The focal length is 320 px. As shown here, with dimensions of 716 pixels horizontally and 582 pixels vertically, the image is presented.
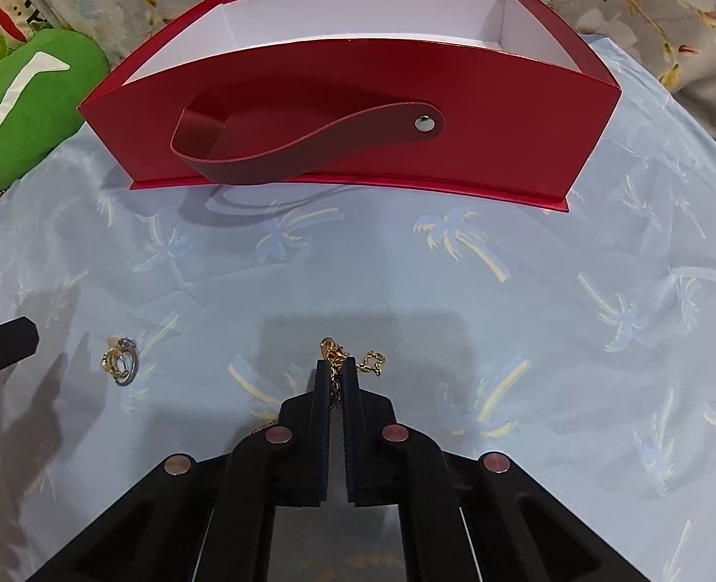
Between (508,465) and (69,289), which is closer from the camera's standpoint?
(508,465)

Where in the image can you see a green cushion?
(20, 111)

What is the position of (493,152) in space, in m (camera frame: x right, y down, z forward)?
(0.073, -0.073, 0.153)

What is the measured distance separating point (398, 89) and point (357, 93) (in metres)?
0.02

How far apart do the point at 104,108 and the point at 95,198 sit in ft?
0.36

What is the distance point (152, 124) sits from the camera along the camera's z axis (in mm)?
156

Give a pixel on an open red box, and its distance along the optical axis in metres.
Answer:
(493, 116), 0.132 metres

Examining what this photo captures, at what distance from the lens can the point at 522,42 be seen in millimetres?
202

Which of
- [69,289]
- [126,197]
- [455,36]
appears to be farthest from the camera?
[455,36]

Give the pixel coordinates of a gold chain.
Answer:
(368, 361)

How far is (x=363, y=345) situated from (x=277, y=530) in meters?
0.08

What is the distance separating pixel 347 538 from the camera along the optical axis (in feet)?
0.31

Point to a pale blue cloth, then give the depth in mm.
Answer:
[519,316], 138 mm

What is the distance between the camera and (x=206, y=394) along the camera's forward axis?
4.96 inches

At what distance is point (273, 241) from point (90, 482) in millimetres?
165

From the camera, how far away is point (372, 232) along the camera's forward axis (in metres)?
0.17

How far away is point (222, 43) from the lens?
0.28 meters

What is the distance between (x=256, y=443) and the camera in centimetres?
7.3

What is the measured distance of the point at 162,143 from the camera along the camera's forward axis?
0.17 m

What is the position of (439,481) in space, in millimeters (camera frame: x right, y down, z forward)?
(19, 42, 62)

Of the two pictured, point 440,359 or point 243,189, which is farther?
point 243,189
